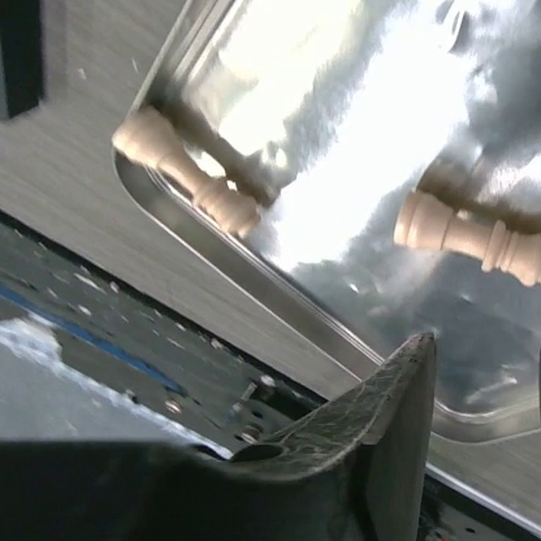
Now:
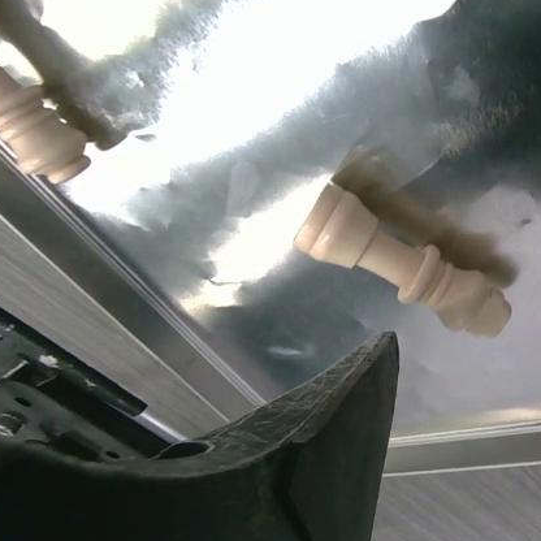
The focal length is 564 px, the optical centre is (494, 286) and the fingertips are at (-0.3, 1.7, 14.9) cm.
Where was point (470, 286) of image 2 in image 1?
[534, 247]
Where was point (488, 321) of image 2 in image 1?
out of view
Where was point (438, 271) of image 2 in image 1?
[506, 240]
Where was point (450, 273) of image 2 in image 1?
[516, 240]
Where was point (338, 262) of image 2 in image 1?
[429, 247]
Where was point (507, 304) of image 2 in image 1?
out of view
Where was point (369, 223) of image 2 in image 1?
[445, 213]
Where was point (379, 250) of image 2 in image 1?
[456, 232]
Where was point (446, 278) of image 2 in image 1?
[513, 245]
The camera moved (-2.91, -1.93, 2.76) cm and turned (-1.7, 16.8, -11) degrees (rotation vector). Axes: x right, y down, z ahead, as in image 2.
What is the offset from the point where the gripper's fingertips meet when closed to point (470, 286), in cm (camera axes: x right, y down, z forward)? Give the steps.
Match in image 1: (534, 247)
Lens distortion: small
Corrected for the turn = (534, 247) rotated by (1.7, -16.8, 11) degrees = (376, 222)
Shift in x = 376 - 470 = -94 px
Pixels from centre = 376 - 494 = -118 px
Depth = (focal length * move right - pixels from centre * move ahead) / shift = (564 * (-2.91) - (-118) * 2.76) / (-94) = (-1641.24 - (-325.68)) / (-94) = -1315.56 / (-94) = 14.0 cm
Right of the camera = (x - centre x) * depth / focal length = (470 - 494) * 14.0 / 564 = -0.6 cm
Down from the camera = (y - centre y) * depth / focal length = (286 - 286) * 14.0 / 564 = 0.0 cm
From the fingertips = (right, down, depth) - fingertips = (-0.6, 0.0, 14.0) - (-0.3, 1.7, 14.9) = (-0.3, -1.7, -0.9) cm
If I closed now, would that point be between the fingertips? no
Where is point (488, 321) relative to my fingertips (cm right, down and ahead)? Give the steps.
Match in image 1: out of view, so can't triangulate
Depth by eye ≈ 14.4 cm
Right of the camera = (x - centre x) * depth / focal length = (488 - 494) * 14.4 / 564 = -0.2 cm
Down from the camera = (y - centre y) * depth / focal length = (321 - 286) * 14.4 / 564 = 0.9 cm
From the fingertips = (right, down, depth) - fingertips = (-0.2, 0.9, 14.4) - (-0.3, 1.7, 14.9) = (0.1, -0.8, -0.5) cm
If I closed now, would that point be between the fingertips? yes
